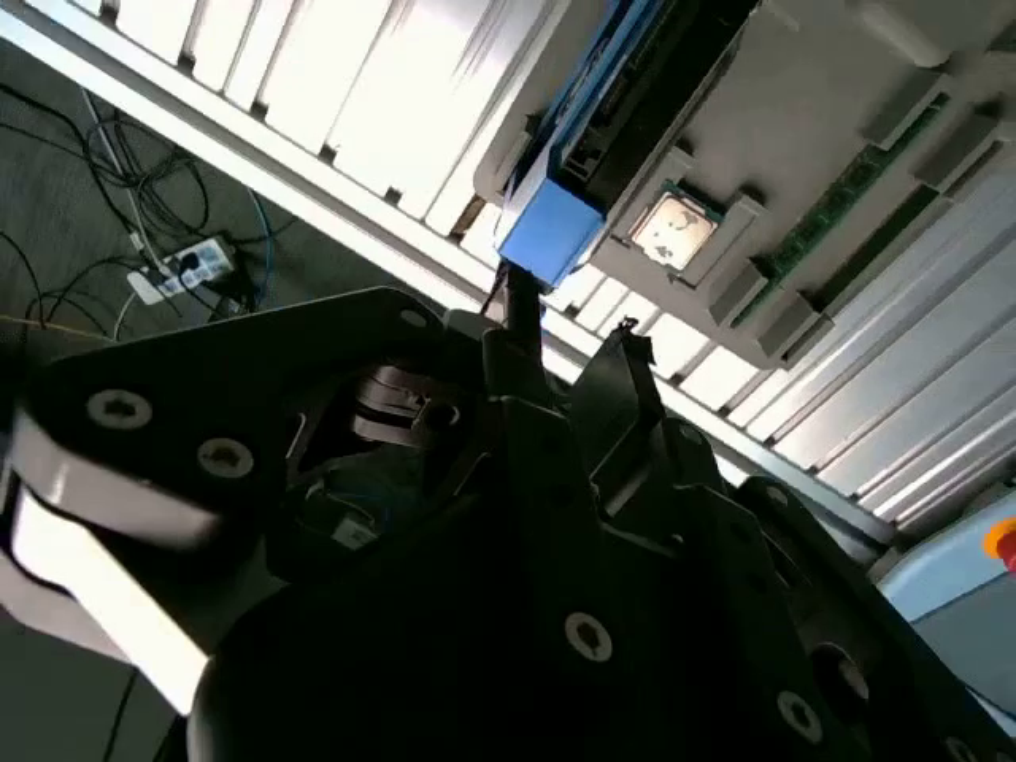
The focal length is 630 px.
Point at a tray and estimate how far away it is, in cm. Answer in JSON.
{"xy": [826, 96], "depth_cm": 29.2}
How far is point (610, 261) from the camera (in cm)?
33.9
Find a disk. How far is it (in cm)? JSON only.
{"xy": [551, 237], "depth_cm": 18.0}
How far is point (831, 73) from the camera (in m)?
0.287
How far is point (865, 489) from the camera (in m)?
0.423
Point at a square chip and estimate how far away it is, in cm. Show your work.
Location: (675, 234)
Endpoints: (649, 257), (695, 205)
Span in the image = √((695 − 649)² + (257 − 205)²) = 69 px
Real span ≈ 3.4 cm
Depth = focal length × real span ÷ span in the image = 630 × 3.4 ÷ 69 = 31.0 cm
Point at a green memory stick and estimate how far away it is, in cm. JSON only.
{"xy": [850, 189], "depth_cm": 29.6}
